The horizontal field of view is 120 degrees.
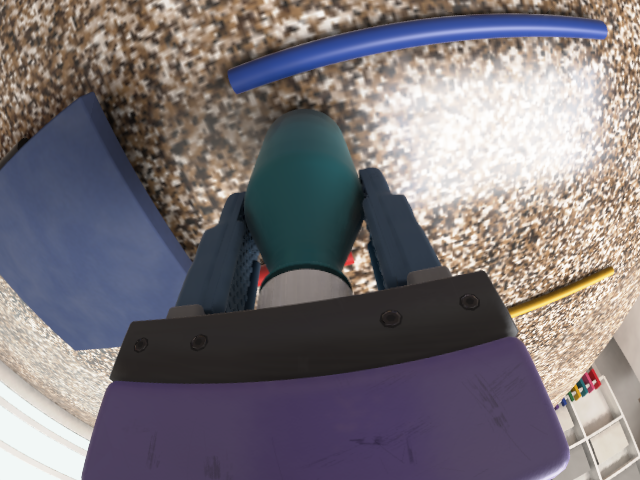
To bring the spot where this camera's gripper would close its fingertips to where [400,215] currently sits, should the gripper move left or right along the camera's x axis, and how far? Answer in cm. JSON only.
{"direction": "right", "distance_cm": 3.5}

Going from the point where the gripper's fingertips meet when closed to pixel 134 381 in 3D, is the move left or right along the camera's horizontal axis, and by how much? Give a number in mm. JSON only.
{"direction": "left", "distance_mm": 37}

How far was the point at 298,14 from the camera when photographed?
15.6 cm

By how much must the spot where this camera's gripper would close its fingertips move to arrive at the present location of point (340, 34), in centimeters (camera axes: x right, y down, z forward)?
(1.9, -10.6, 0.4)

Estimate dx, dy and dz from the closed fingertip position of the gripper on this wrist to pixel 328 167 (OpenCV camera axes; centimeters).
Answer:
(1.0, -1.1, -3.3)

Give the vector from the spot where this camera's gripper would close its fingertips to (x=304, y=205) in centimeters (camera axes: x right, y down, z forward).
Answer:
(0.1, 0.6, -4.5)

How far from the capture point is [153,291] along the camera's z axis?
24.1 cm

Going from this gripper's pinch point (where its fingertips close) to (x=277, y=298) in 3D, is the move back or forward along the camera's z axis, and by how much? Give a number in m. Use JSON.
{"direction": "back", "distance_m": 0.073}

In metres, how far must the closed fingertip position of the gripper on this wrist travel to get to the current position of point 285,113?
0.08

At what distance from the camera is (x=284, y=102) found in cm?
19.1

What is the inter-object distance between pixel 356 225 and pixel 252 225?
0.04 metres

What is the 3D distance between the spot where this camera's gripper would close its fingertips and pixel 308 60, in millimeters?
88

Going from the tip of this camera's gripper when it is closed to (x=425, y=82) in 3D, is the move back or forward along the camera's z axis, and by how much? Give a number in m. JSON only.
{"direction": "forward", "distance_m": 0.032}

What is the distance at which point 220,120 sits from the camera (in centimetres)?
19.5

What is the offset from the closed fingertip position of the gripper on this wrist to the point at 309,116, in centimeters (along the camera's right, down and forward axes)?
(0.0, -5.5, 2.0)

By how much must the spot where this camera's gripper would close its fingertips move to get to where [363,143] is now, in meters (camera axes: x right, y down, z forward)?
(0.038, -0.051, 0.059)

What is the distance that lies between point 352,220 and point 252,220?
0.04 meters

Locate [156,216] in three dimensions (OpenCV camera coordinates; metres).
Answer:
(-0.123, -0.018, 0.207)

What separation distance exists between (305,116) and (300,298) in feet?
0.42

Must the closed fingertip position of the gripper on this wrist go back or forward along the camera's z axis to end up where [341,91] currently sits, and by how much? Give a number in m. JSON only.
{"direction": "forward", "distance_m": 0.036}
